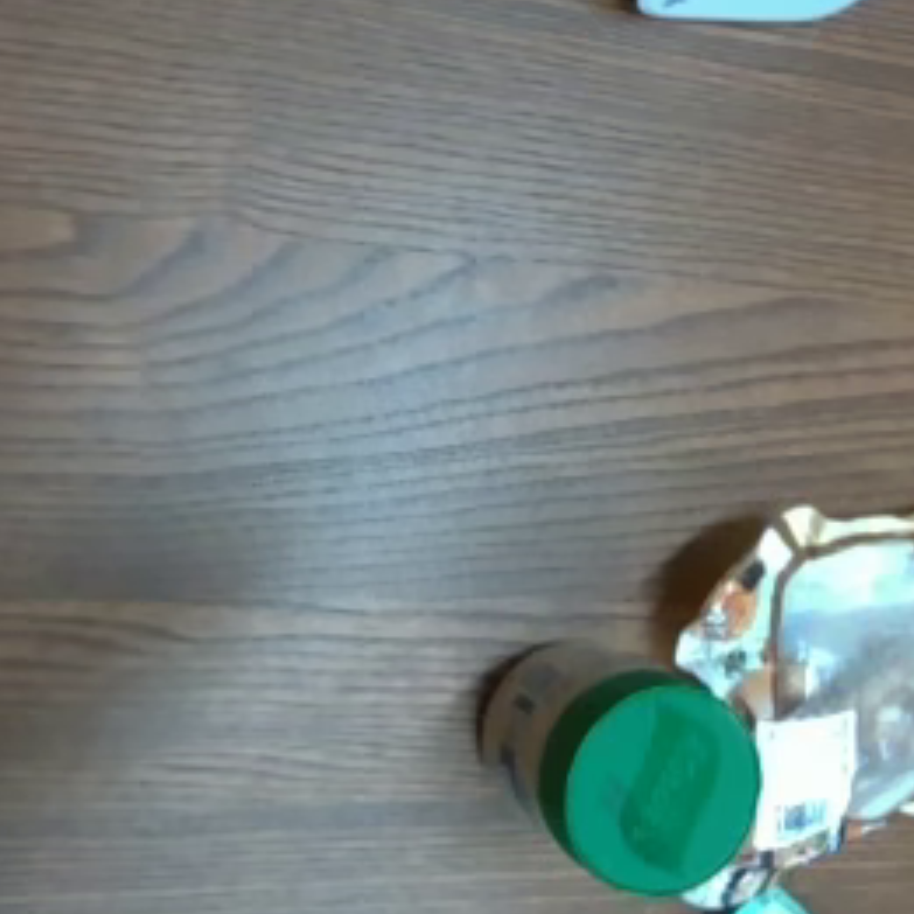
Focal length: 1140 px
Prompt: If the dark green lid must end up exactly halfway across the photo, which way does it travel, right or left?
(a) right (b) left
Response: b

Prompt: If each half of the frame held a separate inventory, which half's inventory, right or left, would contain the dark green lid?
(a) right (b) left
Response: a

